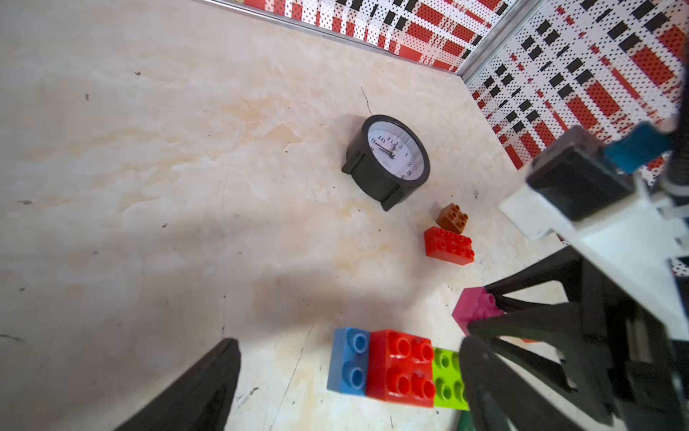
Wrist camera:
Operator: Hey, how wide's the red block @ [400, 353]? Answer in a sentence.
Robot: The true width of the red block @ [400, 353] is 3.8 centimetres.
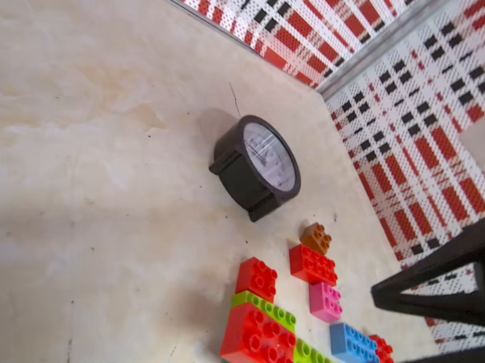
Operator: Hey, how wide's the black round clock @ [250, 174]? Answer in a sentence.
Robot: The true width of the black round clock @ [250, 174] is 9.5 centimetres.
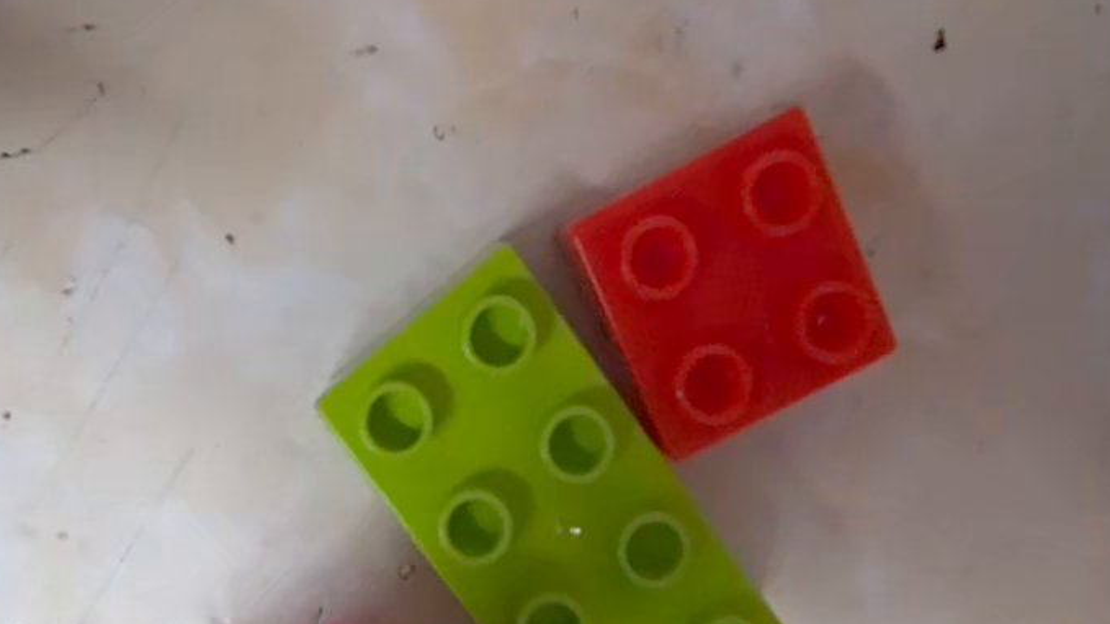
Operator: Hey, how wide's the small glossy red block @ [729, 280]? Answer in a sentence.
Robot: The true width of the small glossy red block @ [729, 280] is 3.2 centimetres.
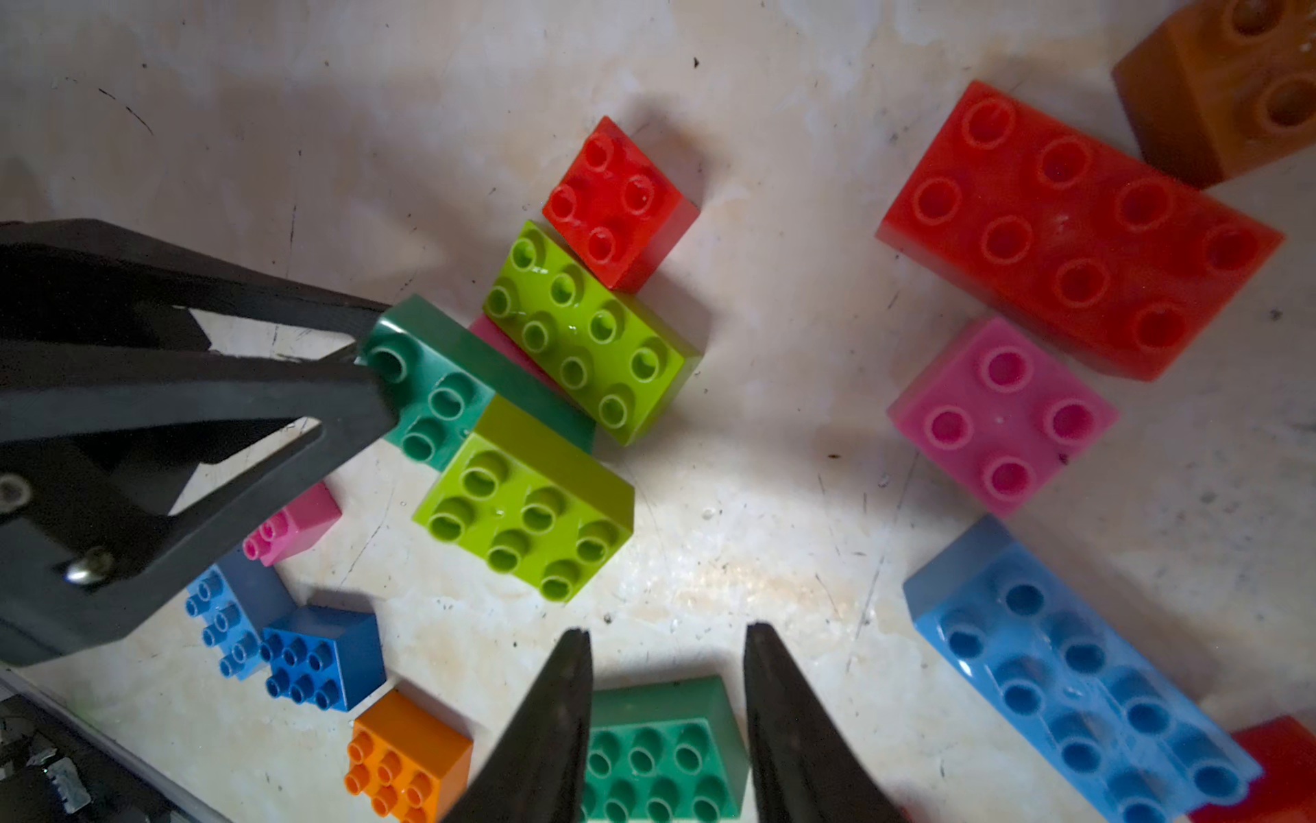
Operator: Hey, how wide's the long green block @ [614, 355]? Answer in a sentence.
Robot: The true width of the long green block @ [614, 355] is 3.0 centimetres.
